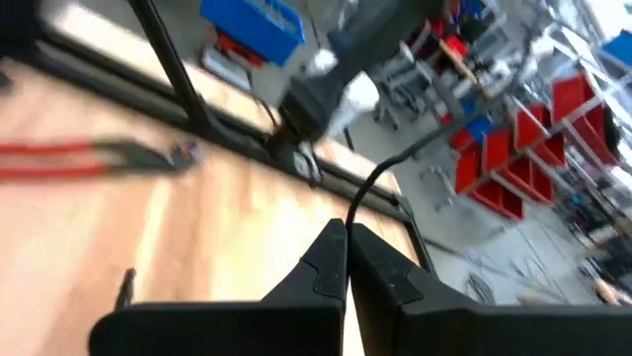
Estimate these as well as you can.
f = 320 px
Depth reading at the spot at pixel column 613, row 190?
About 170.6 inches

I wonder if the spot at pixel column 458, row 206 is further away from the camera than the spot at pixel column 370, row 283. Return a boolean.
True

Tell me the distance between the camera and the spot at pixel column 28, row 190.
About 11.7 inches

